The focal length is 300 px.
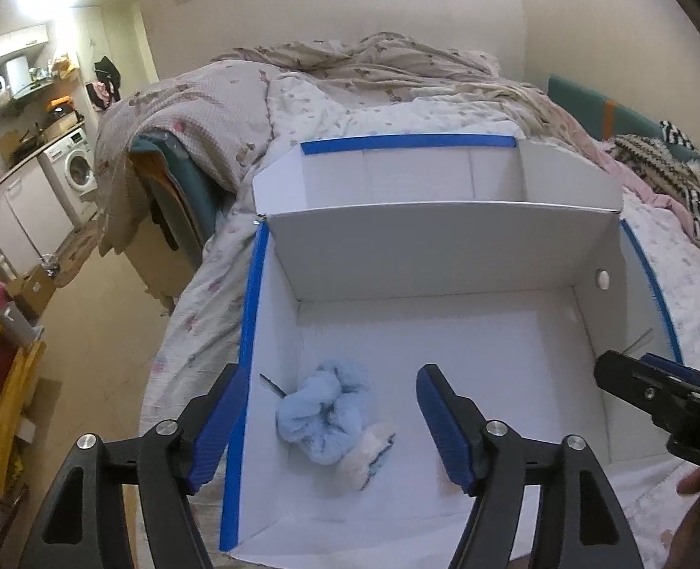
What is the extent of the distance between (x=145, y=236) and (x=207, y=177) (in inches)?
15.67

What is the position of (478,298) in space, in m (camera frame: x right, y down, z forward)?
(0.136, 0.015, 0.296)

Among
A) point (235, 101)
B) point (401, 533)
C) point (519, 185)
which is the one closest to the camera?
point (401, 533)

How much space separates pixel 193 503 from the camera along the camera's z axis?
0.625 ft

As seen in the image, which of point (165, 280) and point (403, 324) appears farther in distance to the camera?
point (165, 280)

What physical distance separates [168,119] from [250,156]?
0.612 ft

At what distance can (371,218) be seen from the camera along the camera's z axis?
0.216 meters

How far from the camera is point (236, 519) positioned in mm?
111

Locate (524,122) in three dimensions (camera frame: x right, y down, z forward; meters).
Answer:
(0.611, -0.555, 0.792)

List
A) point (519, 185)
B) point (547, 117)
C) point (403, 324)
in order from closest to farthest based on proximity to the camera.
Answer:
point (403, 324)
point (519, 185)
point (547, 117)

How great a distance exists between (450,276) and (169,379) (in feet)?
1.048

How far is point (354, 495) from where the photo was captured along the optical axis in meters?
0.202

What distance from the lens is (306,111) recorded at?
75.4 cm

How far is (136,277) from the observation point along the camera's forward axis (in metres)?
1.189

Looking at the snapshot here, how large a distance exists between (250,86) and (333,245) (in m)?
0.814

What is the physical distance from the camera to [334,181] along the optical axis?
1.354 feet

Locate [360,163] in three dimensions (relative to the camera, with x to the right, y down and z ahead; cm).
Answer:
(1.6, -17.4, 40.7)

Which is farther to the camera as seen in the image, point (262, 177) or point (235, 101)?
point (235, 101)

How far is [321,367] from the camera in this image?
24.2 centimetres

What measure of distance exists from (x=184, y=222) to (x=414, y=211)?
42.5cm

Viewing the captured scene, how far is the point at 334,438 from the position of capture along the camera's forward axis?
200 mm

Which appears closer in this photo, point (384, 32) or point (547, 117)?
point (547, 117)

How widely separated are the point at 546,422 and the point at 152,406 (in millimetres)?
410
